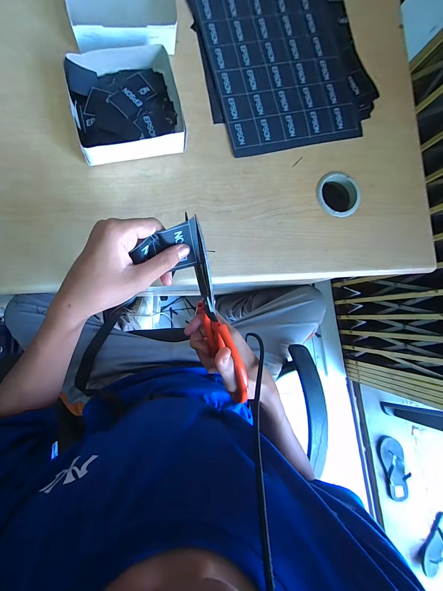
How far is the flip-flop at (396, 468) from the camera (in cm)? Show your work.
Edges: (386, 435), (403, 501)
True span ≈ 28.2 cm
Apparent span = √((403 - 386)² + (501 - 435)²) = 68 px
Focal length ≈ 270 px
Depth = focal length · true span / apparent span = 270 · 28.2 / 68 = 112.0 cm
